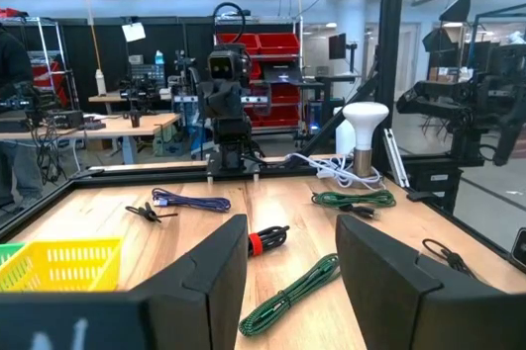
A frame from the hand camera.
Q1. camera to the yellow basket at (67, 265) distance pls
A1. Roughly 0.393 meters.

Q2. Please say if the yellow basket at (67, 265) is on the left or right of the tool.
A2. Left.

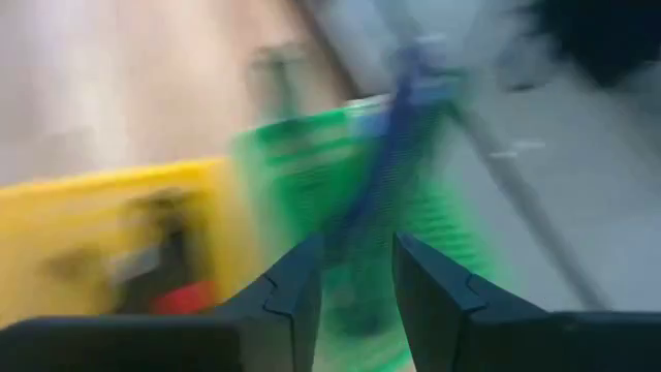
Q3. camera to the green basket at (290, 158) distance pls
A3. Roughly 0.206 meters.

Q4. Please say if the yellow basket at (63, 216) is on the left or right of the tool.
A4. Left.

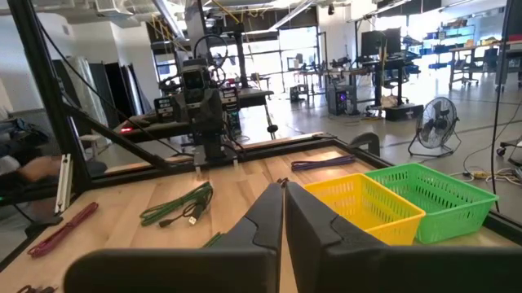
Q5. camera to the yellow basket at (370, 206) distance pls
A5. Roughly 0.432 meters.

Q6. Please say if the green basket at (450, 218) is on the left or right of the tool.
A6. Right.

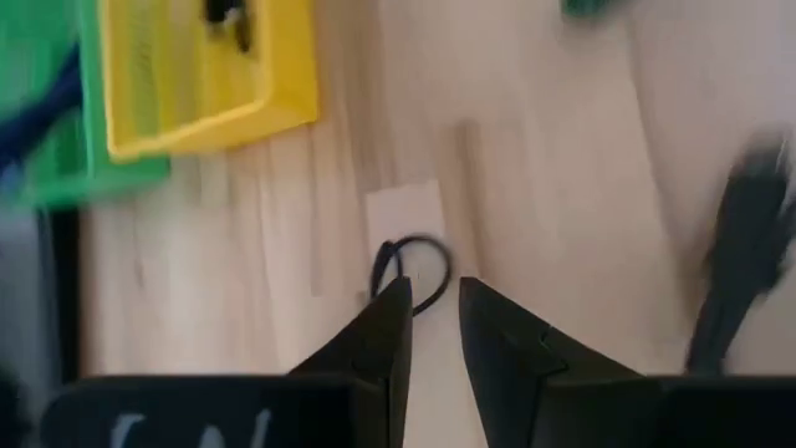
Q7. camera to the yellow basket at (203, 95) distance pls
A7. Roughly 0.264 meters.

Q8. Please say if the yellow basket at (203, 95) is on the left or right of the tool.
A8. Left.

